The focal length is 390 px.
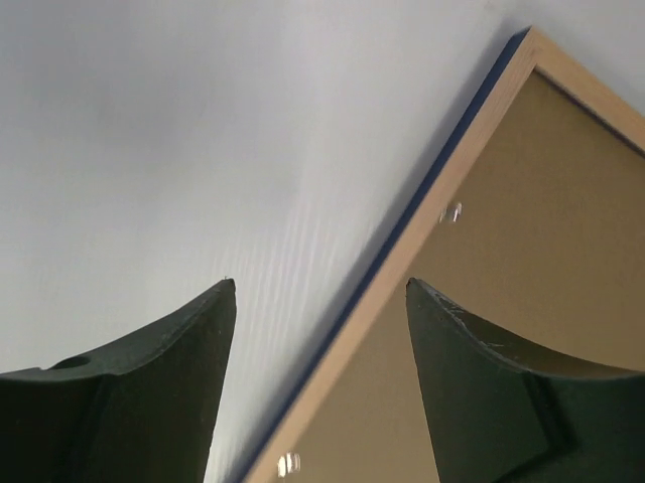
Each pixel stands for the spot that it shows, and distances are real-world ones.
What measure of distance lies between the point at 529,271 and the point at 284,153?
17.2cm

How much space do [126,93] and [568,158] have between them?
0.261 m

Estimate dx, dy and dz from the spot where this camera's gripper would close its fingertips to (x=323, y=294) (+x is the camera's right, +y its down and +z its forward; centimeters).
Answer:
(0.4, 1.6, 9.2)

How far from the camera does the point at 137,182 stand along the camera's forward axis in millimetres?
220

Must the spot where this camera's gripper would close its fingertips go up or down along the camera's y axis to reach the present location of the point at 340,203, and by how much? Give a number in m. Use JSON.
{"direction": "up", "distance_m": 0.040}

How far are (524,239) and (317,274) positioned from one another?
0.434ft

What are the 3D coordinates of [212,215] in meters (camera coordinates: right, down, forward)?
(-0.063, -0.014, 0.228)

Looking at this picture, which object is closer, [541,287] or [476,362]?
[476,362]

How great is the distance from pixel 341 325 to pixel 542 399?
19.6 cm

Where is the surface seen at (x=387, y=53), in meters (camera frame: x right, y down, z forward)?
(0.038, -0.105, 0.216)

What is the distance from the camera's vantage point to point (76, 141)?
208 mm

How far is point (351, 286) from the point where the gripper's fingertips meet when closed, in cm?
9.7

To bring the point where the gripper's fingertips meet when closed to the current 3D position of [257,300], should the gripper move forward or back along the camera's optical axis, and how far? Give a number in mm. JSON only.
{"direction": "forward", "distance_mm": 89}

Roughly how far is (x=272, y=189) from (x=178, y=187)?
54mm

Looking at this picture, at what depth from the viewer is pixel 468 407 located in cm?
8.5

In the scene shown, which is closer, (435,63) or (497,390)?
(497,390)

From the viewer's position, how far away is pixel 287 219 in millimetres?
233

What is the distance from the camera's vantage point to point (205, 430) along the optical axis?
0.358 feet

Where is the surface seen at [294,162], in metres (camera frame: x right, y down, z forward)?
(-0.015, -0.045, 0.226)

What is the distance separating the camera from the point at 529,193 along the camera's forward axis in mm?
236

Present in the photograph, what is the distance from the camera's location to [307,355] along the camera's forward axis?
0.820 feet

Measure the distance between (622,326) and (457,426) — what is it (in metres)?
0.239

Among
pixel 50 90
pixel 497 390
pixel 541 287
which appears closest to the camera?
pixel 497 390

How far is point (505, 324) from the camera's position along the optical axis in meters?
0.249

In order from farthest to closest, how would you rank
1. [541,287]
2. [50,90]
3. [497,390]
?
1. [541,287]
2. [50,90]
3. [497,390]

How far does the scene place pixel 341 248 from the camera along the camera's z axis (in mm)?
238

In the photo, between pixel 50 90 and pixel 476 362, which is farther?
pixel 50 90
